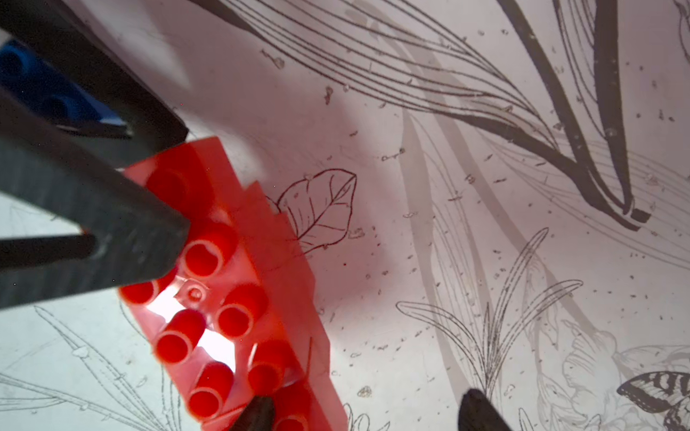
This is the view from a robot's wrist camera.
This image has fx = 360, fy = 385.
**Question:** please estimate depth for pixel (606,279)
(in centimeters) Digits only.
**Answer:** 15.7

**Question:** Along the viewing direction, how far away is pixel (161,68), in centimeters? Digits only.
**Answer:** 13.3

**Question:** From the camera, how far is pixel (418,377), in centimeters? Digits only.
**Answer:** 16.6

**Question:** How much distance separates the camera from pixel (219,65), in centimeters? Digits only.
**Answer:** 13.3

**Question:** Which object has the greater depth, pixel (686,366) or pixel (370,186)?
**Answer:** pixel (686,366)

